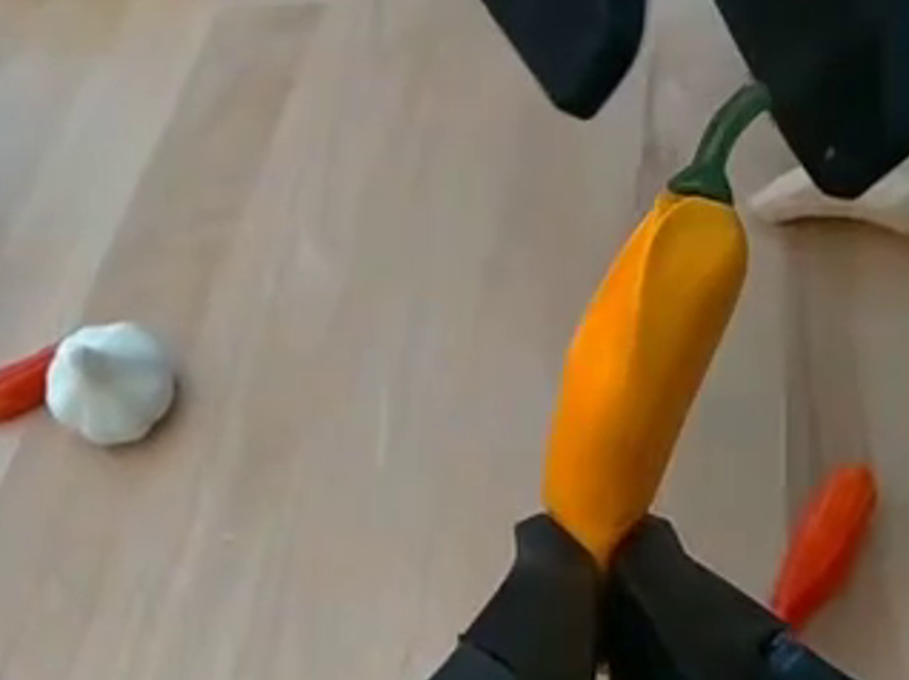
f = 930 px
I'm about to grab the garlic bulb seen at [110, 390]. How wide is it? Probably around 3.5 cm.
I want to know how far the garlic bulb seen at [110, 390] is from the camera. 27.1 cm, roughly.
